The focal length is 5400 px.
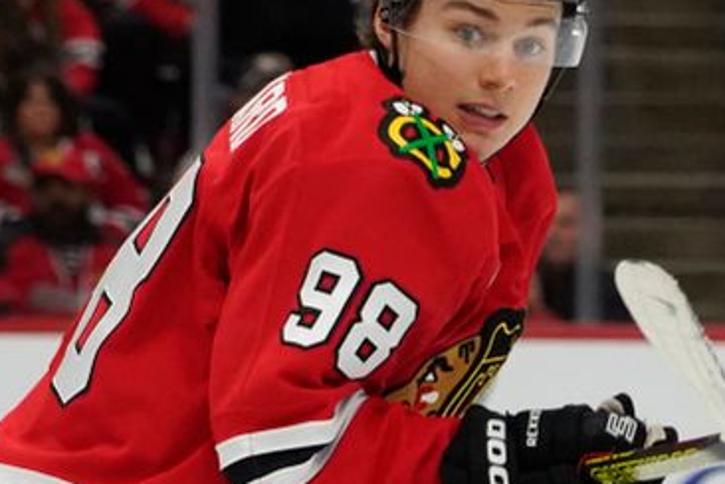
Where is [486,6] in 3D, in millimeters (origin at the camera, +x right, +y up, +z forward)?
(98, 185, 4264)

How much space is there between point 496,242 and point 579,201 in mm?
6868

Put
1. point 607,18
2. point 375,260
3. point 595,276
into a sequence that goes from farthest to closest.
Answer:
point 607,18 > point 595,276 > point 375,260

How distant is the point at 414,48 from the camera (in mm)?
4296

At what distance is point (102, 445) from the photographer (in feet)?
13.8

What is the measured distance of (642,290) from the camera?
4.04 metres

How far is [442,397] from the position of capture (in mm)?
4381

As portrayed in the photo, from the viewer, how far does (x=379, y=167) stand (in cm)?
393

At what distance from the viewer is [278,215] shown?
3931 millimetres

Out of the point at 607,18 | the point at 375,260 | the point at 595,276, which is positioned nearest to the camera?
the point at 375,260

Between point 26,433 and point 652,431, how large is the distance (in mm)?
588

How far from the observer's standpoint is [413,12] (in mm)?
4300

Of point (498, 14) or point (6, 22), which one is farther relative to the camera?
point (6, 22)

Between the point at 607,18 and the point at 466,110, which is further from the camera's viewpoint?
the point at 607,18

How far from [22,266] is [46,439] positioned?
6850 millimetres

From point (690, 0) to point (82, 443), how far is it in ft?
30.4

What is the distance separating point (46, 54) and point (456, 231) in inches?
306

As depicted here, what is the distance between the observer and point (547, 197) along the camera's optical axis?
15.3 ft

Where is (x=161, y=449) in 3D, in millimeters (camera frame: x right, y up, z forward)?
(-155, -160, 4170)

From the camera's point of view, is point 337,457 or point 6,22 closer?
point 337,457

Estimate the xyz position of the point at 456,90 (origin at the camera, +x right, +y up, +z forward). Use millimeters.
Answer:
(74, 119, 4260)

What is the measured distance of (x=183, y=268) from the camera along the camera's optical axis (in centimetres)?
418

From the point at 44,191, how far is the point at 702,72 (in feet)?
8.17
